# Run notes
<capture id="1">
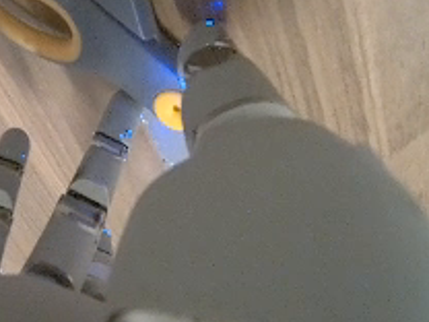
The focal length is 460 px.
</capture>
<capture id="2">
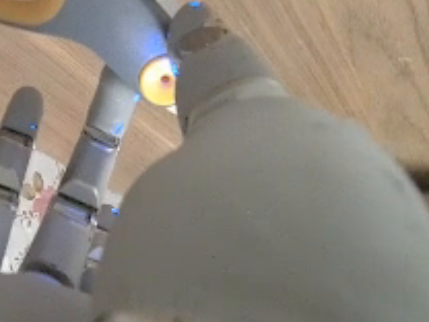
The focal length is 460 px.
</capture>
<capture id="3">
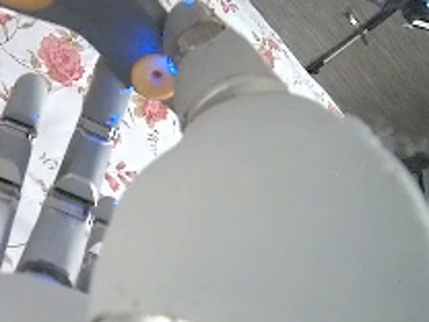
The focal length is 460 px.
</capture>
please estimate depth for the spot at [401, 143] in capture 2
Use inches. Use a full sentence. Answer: The spot at [401, 143] in capture 2 sits 16.6 inches from the camera.
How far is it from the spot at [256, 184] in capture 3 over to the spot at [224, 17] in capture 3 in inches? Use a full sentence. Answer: The actual distance between the spot at [256, 184] in capture 3 and the spot at [224, 17] in capture 3 is close to 42.1 inches.
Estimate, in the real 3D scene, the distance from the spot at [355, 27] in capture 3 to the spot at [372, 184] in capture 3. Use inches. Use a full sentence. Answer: The segment joining the spot at [355, 27] in capture 3 and the spot at [372, 184] in capture 3 has a length of 82.9 inches.
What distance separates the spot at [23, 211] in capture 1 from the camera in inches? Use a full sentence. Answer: The distance between the lens and the spot at [23, 211] in capture 1 is 12.0 inches.
